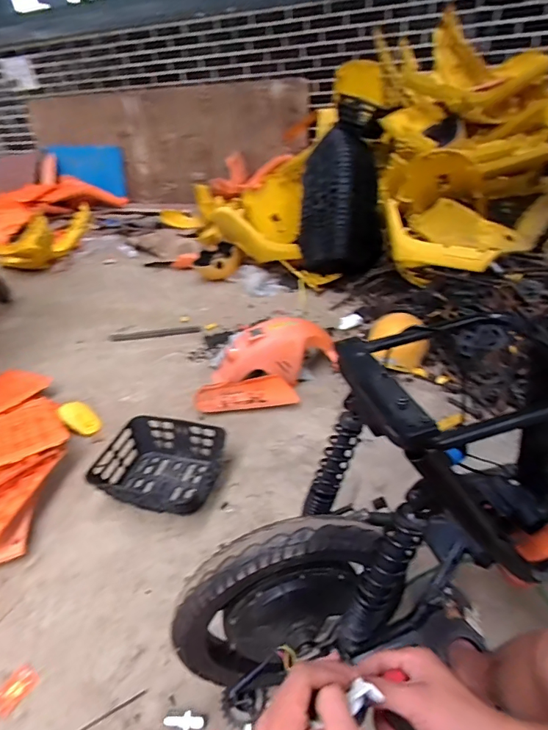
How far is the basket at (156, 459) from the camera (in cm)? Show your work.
Edge pixels: (87, 471), (221, 470)
Actual span ≈ 37.4 cm
Span in pixels = √((221 − 87)² + (471 − 470)²) = 134 px
Focal length ≈ 430 px
Depth = focal length × actual span ÷ span in pixels = 430 × 37.4 ÷ 134 = 120.0 cm
